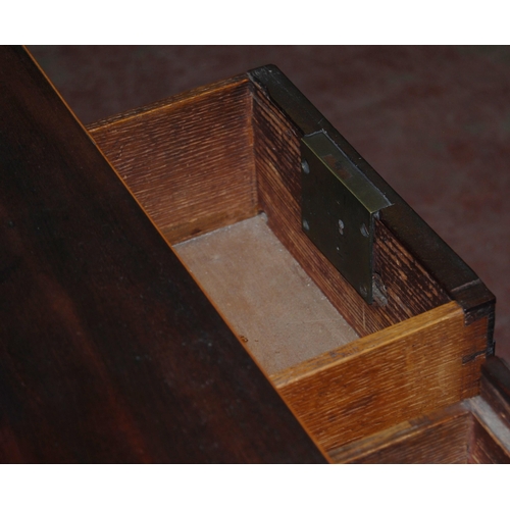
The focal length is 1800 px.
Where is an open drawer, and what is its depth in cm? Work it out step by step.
Location: (284, 271)
Opposite edges: (158, 103), (449, 403)
Span in pixels = √((449 − 158)² + (403 − 103)²) = 418 px
True span ≈ 20.2 cm
Distance from the camera = focal length × true span ÷ span in pixels = 1800 × 20.2 ÷ 418 = 87.0 cm
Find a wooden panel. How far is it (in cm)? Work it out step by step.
Location: (393, 214)
Opposite edges: (260, 67), (493, 351)
Span in pixels = √((493 − 260)² + (351 − 67)²) = 367 px
True span ≈ 16.0 cm
Distance from the camera = focal length × true span ÷ span in pixels = 1800 × 16.0 ÷ 367 = 78.5 cm
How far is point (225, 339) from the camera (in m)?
0.685
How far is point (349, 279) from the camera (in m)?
0.851
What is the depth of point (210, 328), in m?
0.689
